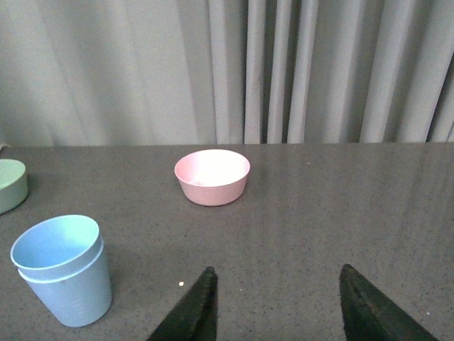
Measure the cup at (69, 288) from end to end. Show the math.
True size ≈ 11.2 cm
Opposite edges: (47, 220), (82, 326)
Apparent size = √((82 - 47)² + (326 - 220)²) = 112 px
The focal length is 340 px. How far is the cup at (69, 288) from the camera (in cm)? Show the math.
Depth = focal length × true size / apparent size = 340 × 11.2 / 112 = 34.0 cm
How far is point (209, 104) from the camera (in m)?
0.667
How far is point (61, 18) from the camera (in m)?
0.572
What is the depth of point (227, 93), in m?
0.637
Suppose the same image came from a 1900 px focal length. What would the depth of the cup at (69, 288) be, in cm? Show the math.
Depth = focal length × true size / apparent size = 1900 × 11.2 / 112 = 190.0 cm
